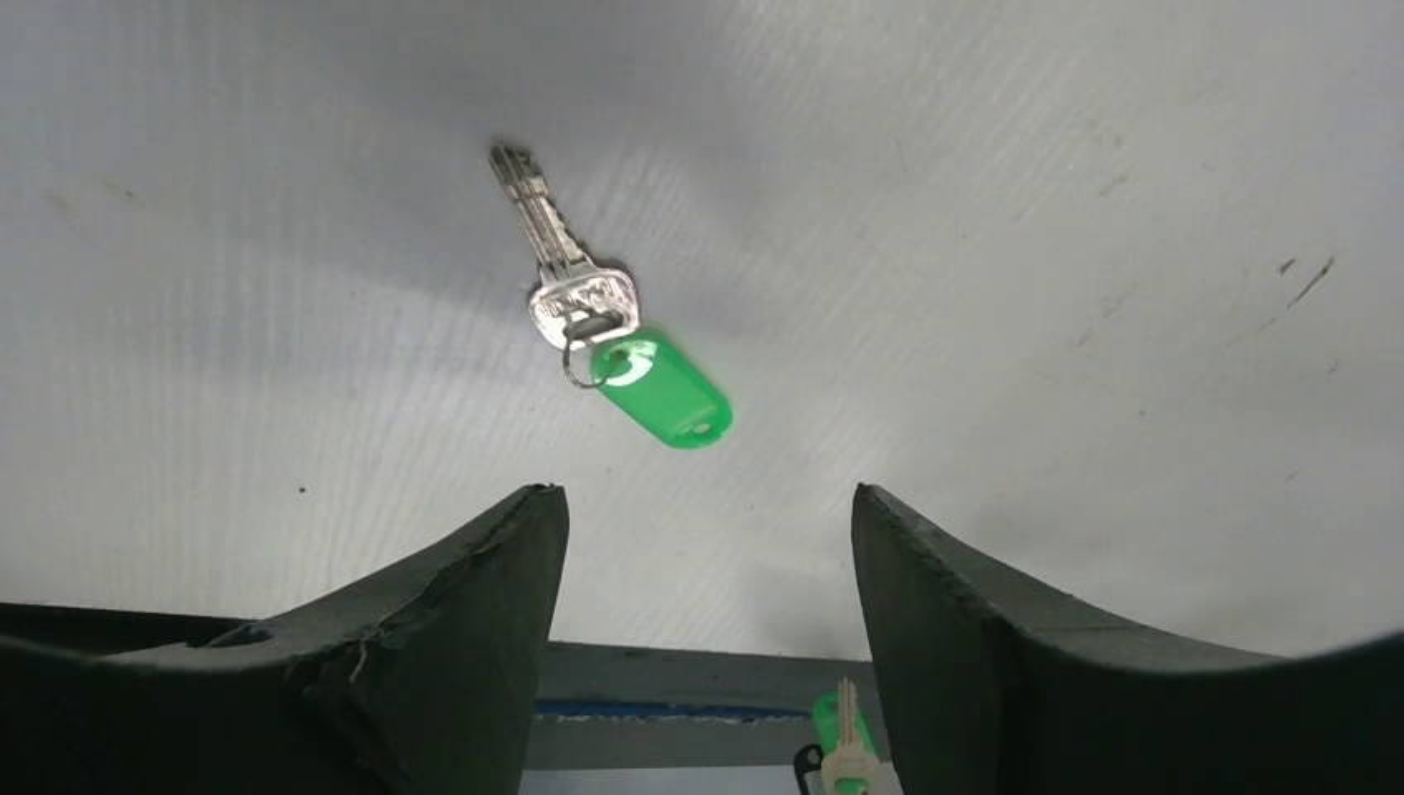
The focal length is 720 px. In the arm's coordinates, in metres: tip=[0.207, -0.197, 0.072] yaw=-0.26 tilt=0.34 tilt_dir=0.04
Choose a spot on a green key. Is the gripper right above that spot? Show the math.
Green key: at (651, 381)
Where the gripper would land: (649, 355)
Gap right in the image ≈ -0.001 m
Gap up in the image ≈ -0.009 m
Image right, in the arm's axes = (cos(yaw), sin(yaw)) = (cos(-0.26), sin(-0.26)) = (0.966, -0.257)
Image up, in the arm's axes = (-sin(yaw), cos(yaw)) = (0.257, 0.966)
Move = gap right · image right + gap up · image up = -0.001 · (0.966, -0.257) + (-0.009) · (0.257, 0.966) = (-0.003, -0.008) m
Goal = tip + move = (0.207, -0.197) + (-0.003, -0.008) = (0.204, -0.205) m
Length of the move = √((-0.003)² + (-0.008)²) = 0.009 m
Lined up (within 0.02 m)? 0.009 < 0.02, so yes
